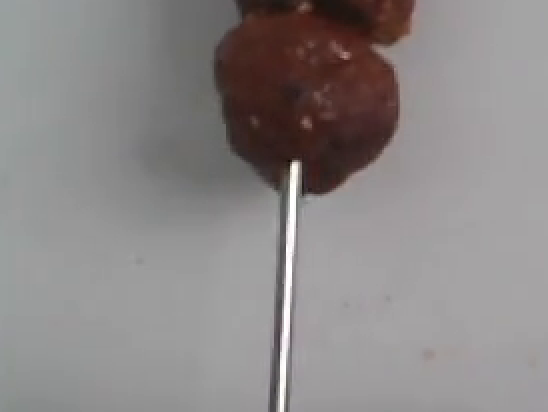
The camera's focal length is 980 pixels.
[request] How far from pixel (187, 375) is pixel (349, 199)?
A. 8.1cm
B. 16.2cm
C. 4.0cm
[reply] C.
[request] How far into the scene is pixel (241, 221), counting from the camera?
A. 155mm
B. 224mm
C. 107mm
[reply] A.
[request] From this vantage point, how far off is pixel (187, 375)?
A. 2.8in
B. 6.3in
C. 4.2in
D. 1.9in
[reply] B.
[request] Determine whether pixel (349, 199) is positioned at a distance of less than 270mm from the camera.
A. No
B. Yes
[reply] B.
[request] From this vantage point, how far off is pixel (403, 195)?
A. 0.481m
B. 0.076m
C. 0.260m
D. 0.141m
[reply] D.
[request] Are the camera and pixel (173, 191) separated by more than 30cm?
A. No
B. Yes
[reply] A.
